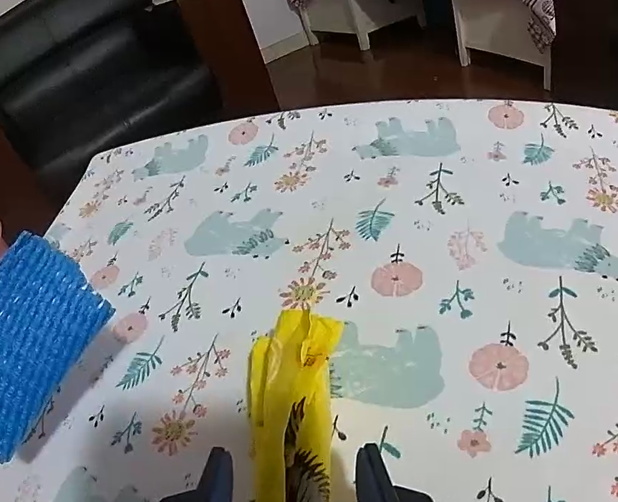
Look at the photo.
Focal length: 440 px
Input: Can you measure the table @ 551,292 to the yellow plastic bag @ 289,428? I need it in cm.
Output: 12.5 centimeters
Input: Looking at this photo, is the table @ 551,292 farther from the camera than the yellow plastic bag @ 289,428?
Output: yes
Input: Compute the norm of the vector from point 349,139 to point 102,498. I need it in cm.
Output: 25.1 centimeters
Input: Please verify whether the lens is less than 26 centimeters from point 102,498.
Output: yes
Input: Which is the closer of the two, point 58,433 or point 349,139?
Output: point 58,433
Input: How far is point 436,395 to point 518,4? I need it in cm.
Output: 147.9 centimeters
